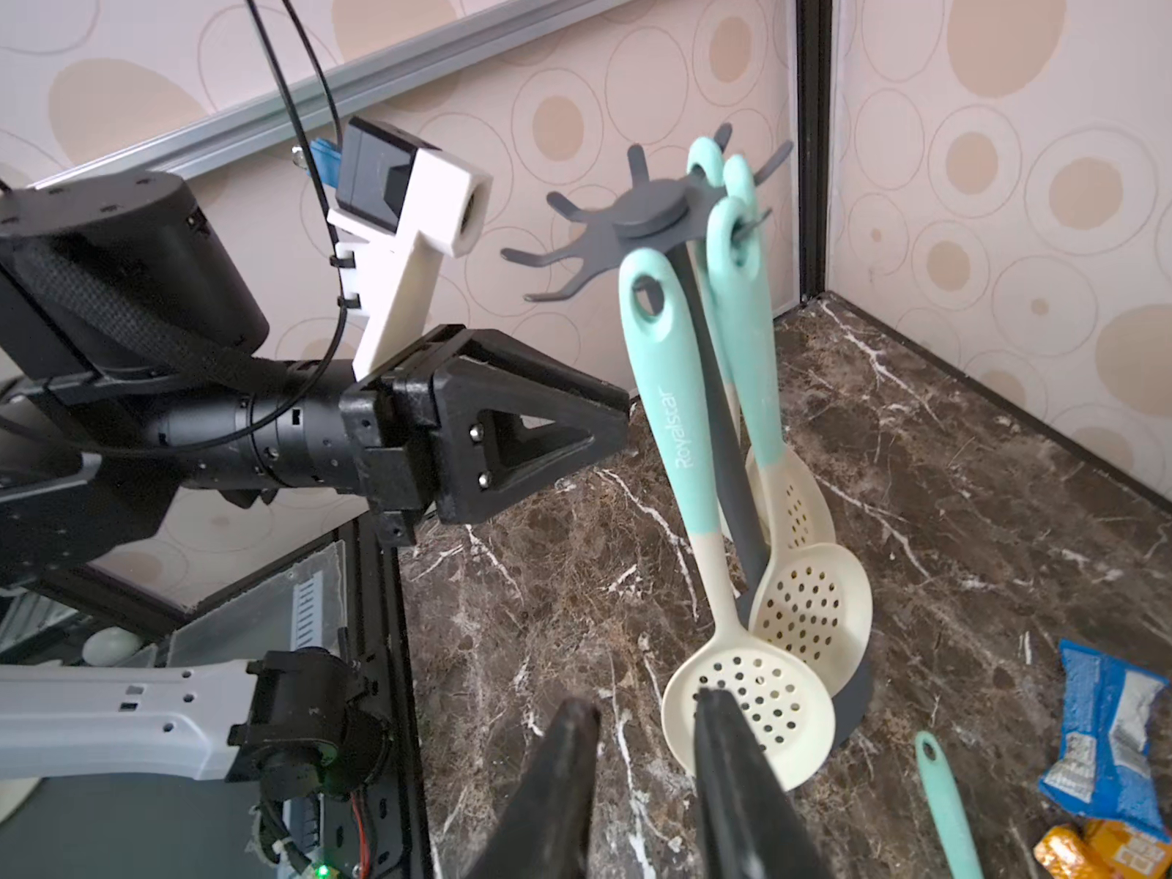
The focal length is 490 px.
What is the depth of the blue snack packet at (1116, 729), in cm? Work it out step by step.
True size ~ 10.7 cm
Endpoints: (1103, 818), (1127, 663)
Apparent size = sqrt((1127 - 1103)**2 + (818 - 663)**2) = 157 px
Distance from the camera = focal length * true size / apparent size = 490 * 10.7 / 157 = 33.4 cm
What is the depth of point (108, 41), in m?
0.365
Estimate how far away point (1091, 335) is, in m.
0.484
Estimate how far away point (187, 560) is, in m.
0.620
